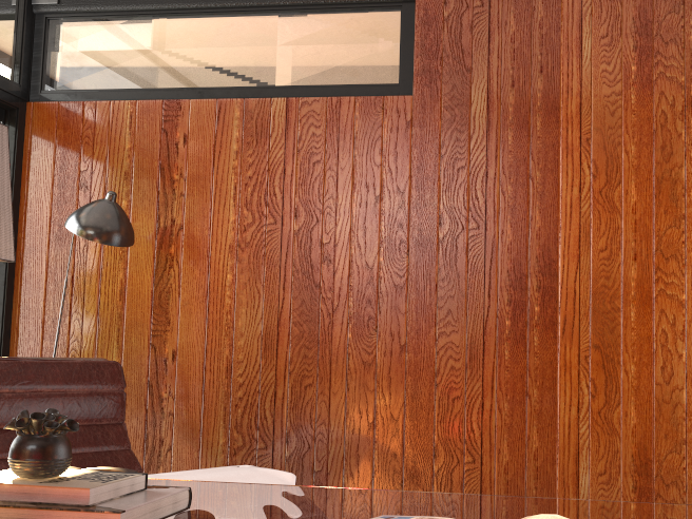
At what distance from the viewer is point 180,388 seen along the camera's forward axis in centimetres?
387

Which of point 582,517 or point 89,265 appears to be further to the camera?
point 89,265

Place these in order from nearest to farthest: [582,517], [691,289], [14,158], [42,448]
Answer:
[42,448] → [582,517] → [691,289] → [14,158]

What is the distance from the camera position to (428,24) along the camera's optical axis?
379 cm

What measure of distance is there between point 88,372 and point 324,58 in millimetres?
1569

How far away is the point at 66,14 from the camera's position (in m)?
4.19

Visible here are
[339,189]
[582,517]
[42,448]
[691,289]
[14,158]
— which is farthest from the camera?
[14,158]

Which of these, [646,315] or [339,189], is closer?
[646,315]

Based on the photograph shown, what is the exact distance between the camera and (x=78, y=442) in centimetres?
339

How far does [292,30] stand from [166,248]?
106 cm

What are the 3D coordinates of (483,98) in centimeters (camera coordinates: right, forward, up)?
(55, 371, 64)

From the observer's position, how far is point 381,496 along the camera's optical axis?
6.33 ft

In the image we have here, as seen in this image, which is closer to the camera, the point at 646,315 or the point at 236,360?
the point at 646,315

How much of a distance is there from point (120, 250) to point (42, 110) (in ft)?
2.37

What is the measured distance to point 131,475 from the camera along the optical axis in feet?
5.53

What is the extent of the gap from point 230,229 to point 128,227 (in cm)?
45

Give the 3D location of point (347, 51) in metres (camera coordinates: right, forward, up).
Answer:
(0.01, 3.90, 0.87)

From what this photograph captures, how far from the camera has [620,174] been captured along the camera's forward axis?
356cm

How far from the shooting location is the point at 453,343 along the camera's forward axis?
143 inches

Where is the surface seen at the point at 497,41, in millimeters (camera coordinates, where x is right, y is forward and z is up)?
(609, 3723, 876)

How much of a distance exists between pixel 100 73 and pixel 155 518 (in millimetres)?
2911

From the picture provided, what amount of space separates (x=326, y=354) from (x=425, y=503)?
1925 mm

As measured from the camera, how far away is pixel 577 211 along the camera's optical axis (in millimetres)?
3581
